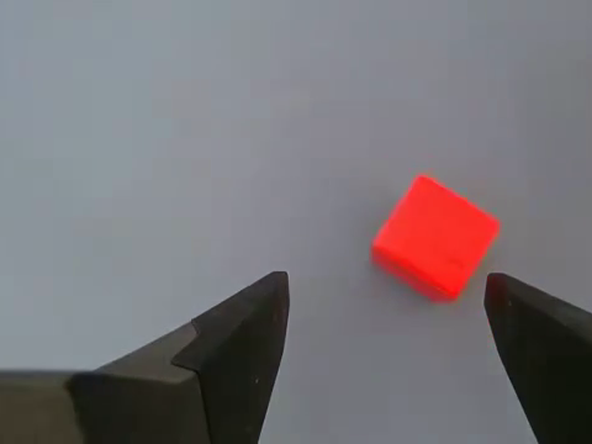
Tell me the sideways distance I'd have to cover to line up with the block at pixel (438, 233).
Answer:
Just about 0.8 in right.
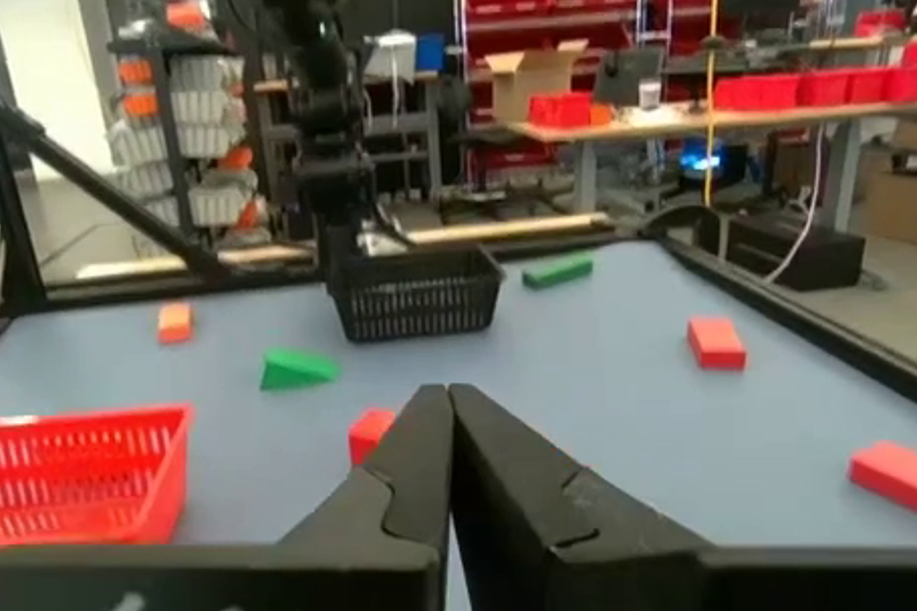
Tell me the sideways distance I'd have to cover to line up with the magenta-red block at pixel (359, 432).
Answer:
Just about 0.9 in left.
